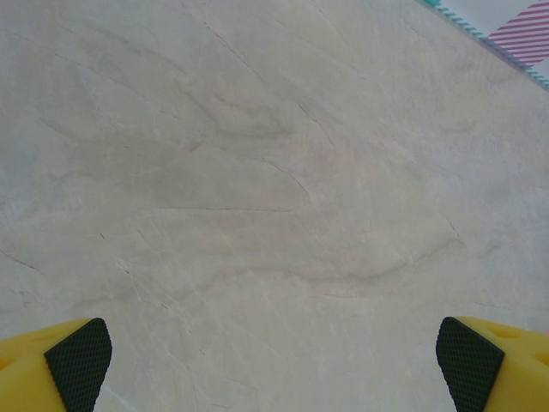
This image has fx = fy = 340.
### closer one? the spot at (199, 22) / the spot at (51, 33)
spot at (51, 33)

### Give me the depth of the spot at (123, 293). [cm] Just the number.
21

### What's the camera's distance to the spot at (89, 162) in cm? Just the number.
22

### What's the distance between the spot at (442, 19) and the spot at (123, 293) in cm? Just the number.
45

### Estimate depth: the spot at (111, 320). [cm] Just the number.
20

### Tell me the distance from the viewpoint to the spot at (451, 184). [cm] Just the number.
35

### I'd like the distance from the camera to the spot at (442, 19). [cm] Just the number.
40

